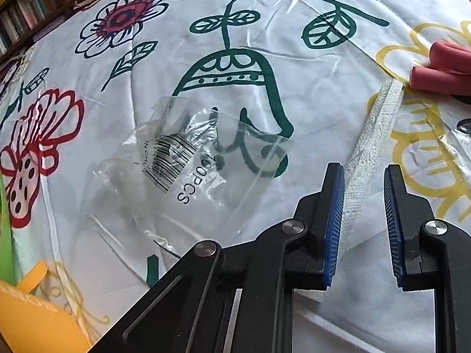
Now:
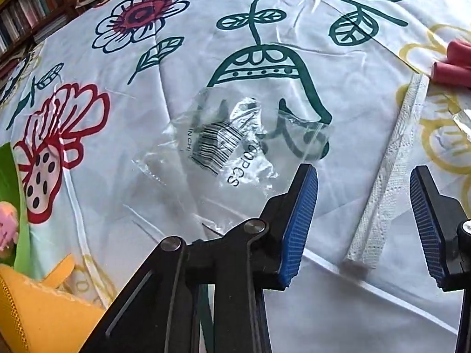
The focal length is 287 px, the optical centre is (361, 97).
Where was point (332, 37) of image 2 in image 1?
[305, 39]
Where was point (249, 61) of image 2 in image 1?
[216, 67]
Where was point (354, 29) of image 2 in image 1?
[330, 30]
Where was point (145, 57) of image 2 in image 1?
[120, 63]
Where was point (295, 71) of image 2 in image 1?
[261, 78]
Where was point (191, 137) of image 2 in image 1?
[147, 150]
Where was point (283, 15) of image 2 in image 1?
[257, 16]
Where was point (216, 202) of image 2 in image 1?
[171, 219]
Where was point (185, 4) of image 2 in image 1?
[164, 6]
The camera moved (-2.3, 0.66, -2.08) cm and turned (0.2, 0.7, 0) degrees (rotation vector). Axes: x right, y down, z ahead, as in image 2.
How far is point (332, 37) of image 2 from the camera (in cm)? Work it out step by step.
In image 1: (305, 39)
Lens distortion: small
With the camera's turn undone = (305, 39) rotated by (-0.2, -0.7, 0) degrees = (301, 40)
Shift in x = 301 - 332 = -31 px
Pixels from centre = 301 - 361 = -60 px
Depth = (focal length * move right - pixels from centre * move ahead) / shift = (287 * (-2.3) - (-60) * (-2.08)) / (-31) = (-660.1 - 124.8) / (-31) = -784.9 / (-31) = 25.3 cm
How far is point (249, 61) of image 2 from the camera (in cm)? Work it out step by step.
In image 1: (216, 67)
Lens distortion: too large to triangulate
Depth ~ 21.9 cm
